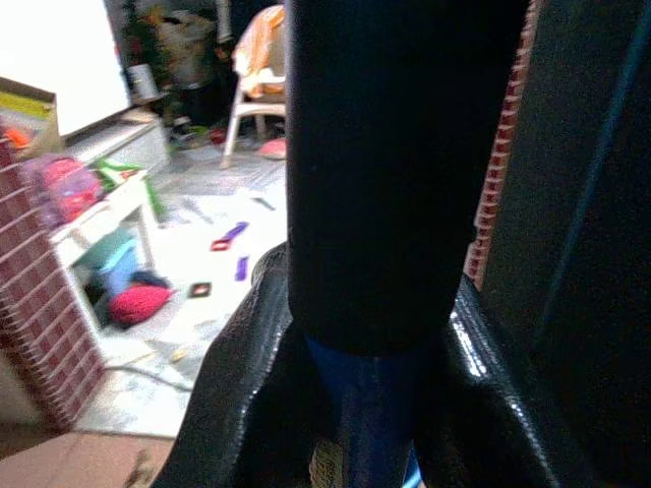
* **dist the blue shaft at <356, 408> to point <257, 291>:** 2.4 cm
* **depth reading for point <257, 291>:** 6.8 cm
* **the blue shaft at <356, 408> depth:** 6.4 cm
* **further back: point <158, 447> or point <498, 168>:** point <158, 447>
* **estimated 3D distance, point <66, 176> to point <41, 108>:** 30.9 cm
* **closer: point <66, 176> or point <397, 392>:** point <397, 392>
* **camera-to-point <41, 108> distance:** 123.7 cm
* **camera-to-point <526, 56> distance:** 53.9 cm
